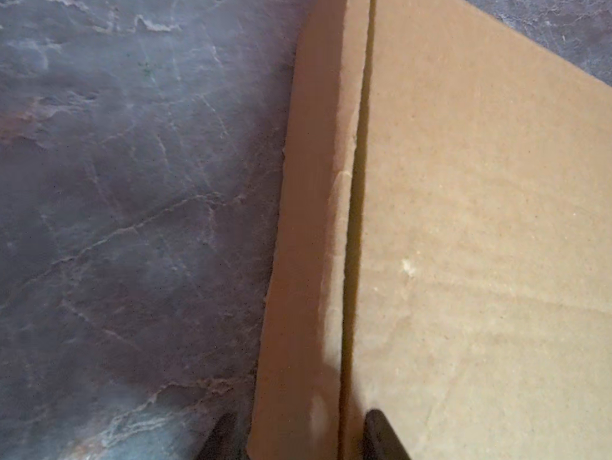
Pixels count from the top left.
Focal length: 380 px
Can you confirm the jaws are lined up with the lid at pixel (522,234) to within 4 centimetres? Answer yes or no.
no
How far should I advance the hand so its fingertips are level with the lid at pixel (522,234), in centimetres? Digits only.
5.7
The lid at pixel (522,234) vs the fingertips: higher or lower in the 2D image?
higher
